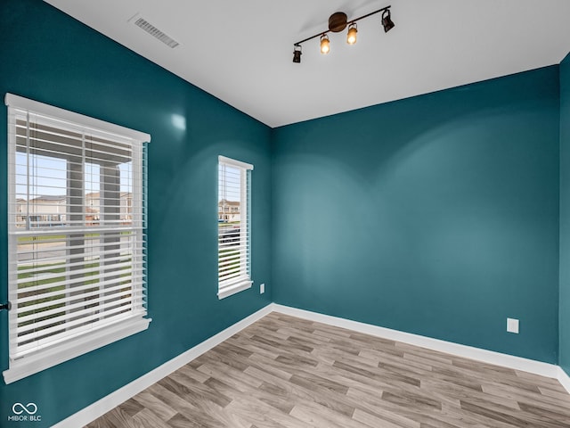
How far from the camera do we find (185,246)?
8.16ft

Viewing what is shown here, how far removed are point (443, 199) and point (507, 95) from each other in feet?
3.61

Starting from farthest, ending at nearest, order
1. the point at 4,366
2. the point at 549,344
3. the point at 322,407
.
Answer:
1. the point at 549,344
2. the point at 322,407
3. the point at 4,366

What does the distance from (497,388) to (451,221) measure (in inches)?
58.4

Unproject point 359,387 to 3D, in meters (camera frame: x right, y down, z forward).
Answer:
(0.63, 1.47, 2.14)

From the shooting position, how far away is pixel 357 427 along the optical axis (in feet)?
5.72

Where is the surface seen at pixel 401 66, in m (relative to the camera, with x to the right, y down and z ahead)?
(1.05, -1.33, 2.27)

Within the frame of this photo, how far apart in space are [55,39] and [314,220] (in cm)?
292

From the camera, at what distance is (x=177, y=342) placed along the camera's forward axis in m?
2.40

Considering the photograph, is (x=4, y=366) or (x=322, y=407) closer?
(x=4, y=366)

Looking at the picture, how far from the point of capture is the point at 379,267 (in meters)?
3.03

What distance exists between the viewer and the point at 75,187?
1.74m

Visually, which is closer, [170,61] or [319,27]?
[319,27]

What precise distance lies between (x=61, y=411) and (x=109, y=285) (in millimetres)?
802

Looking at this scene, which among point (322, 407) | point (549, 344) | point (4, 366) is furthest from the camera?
point (549, 344)

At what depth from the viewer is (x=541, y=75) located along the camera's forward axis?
2.29 m

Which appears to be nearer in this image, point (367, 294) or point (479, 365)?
point (479, 365)

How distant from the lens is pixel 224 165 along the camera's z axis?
3016 millimetres

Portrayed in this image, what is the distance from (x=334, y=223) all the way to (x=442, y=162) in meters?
1.38

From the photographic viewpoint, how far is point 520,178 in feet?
7.75

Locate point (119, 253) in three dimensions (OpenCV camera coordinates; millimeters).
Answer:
(-1346, 323, 2051)

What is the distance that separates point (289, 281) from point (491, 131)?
9.55 ft

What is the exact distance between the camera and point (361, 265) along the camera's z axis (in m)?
3.15
